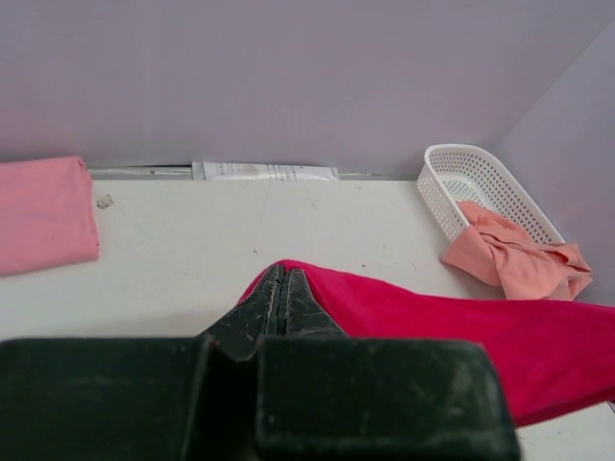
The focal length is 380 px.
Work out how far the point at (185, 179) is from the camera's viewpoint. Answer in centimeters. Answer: 73.0
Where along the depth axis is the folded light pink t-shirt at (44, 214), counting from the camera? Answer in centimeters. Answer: 56.0
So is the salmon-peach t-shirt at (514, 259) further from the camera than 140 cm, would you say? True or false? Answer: False
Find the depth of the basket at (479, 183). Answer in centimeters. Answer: 95.7
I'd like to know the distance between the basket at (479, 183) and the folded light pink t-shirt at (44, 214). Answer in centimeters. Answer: 93.5
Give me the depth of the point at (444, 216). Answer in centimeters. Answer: 81.0
